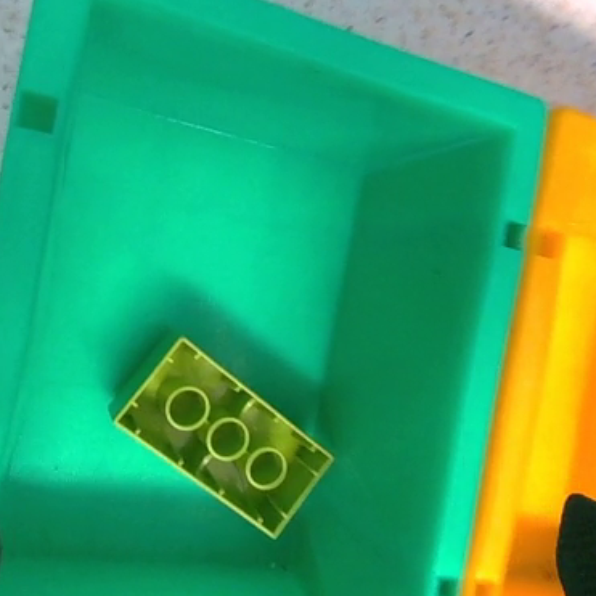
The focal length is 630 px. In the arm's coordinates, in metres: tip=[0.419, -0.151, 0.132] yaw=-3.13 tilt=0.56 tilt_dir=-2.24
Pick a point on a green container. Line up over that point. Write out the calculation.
Green container: pixel (240, 177)
Going straight down, the gripper lands at: (157, 403)
Offset right in the picture ≈ 0.032 m
Offset up in the picture ≈ 0.071 m
Picture right, in the arm's axes = (cos(yaw), sin(yaw)) = (cos(-3.13), sin(-3.13)) = (-1.000, -0.012)
Picture up, in the arm's axes = (-sin(yaw), cos(yaw)) = (0.012, -1.000)
Move = offset right × picture right + offset up × picture up = 0.032 × (-1.000, -0.012) + 0.071 × (0.012, -1.000) = (-0.031, -0.071) m
Target = tip + move = (0.419, -0.151) + (-0.031, -0.071) = (0.388, -0.222) m
Length of the move = √((-0.031)² + (-0.071)²) = 0.077 m
Lined up already (within 0.02 m)? 0.077 ≥ 0.02, so no
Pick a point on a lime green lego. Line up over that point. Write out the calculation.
Lime green lego: pixel (190, 413)
Going straight down, the gripper lands at: (157, 403)
Offset right in the picture ≈ 0.010 m
Offset up in the picture ≈ -0.003 m
Picture right, in the arm's axes = (cos(yaw), sin(yaw)) = (cos(-3.13), sin(-3.13)) = (-1.000, -0.012)
Picture up, in the arm's axes = (-sin(yaw), cos(yaw)) = (0.012, -1.000)
Move = offset right × picture right + offset up × picture up = 0.010 × (-1.000, -0.012) + (-0.003) × (0.012, -1.000) = (-0.010, 0.003) m
Target = tip + move = (0.419, -0.151) + (-0.010, 0.003) = (0.409, -0.148) m
Length of the move = √((-0.010)² + 0.003²) = 0.010 m
Lined up already (within 0.02 m)? 0.010 < 0.02, so yes
